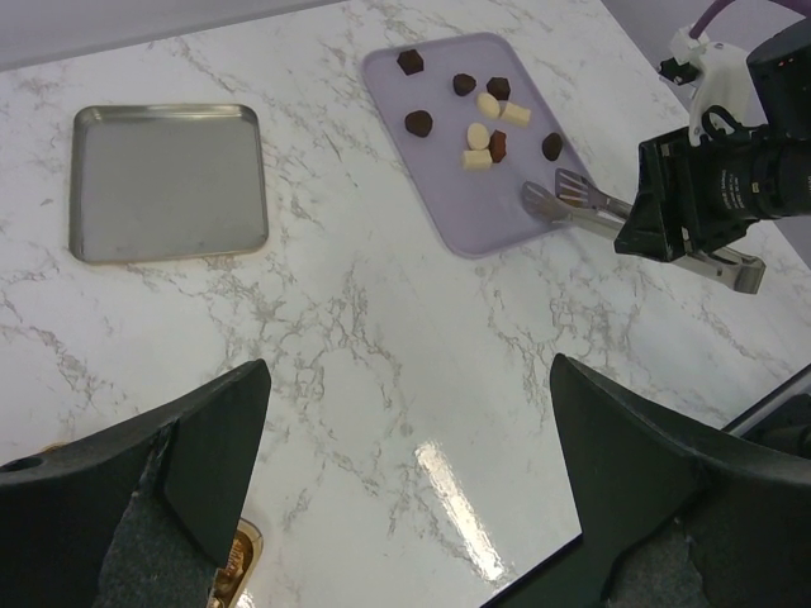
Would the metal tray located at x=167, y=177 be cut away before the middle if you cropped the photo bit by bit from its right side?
no

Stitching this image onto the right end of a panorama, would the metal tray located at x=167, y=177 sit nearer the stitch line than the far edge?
yes

